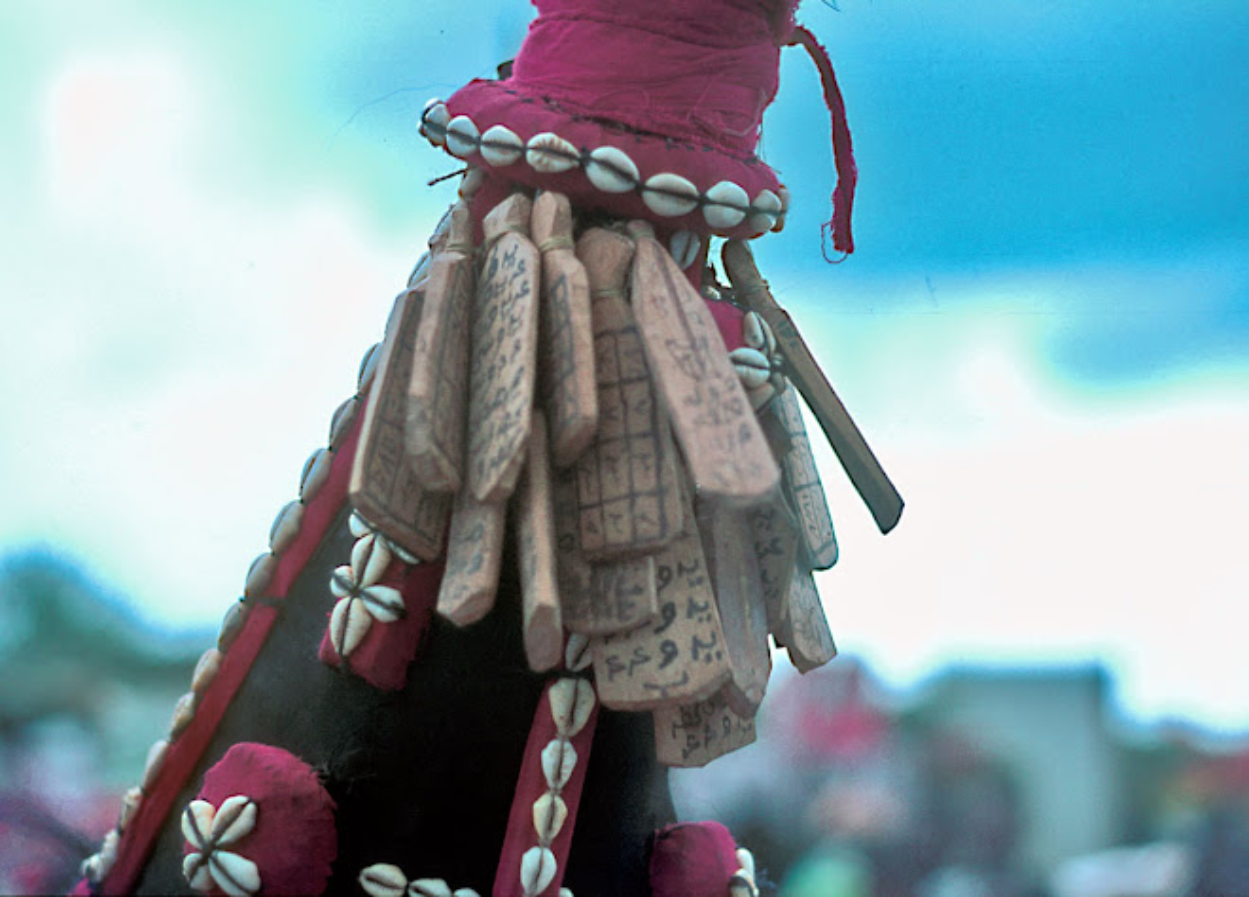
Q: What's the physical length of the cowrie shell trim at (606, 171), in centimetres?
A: ~12.6 cm
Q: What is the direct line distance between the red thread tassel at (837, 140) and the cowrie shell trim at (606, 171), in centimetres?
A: ~14.6 cm
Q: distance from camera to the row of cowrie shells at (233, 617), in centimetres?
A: ~66.4 cm
